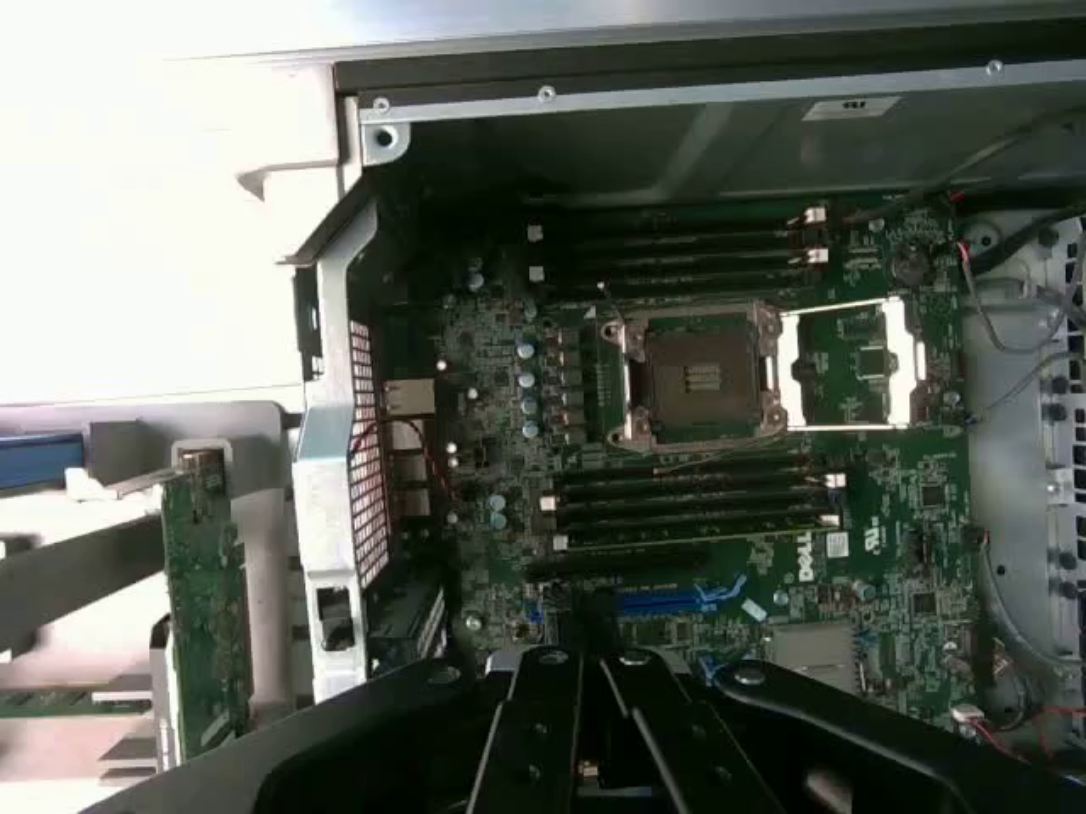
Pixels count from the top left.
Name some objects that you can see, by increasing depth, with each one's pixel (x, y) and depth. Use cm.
- narrow green circuit board: [204, 567], 31.2 cm
- narrow green circuit board: [48, 701], 35.0 cm
- green computer motherboard: [737, 428], 35.2 cm
- blue plastic part: [657, 602], 35.4 cm
- narrow green circuit board: [883, 602], 35.9 cm

